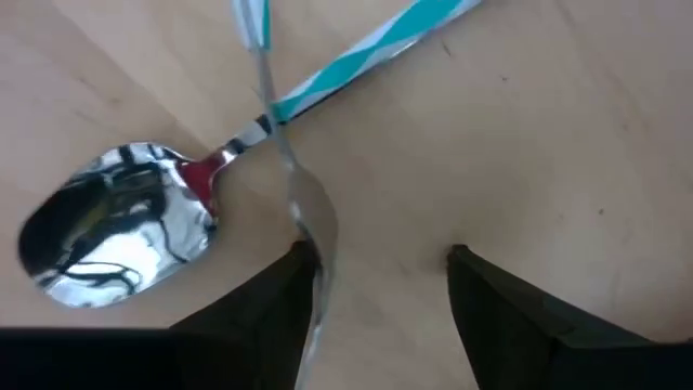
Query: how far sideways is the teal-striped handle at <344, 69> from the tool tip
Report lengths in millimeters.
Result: Left: 11 millimeters.
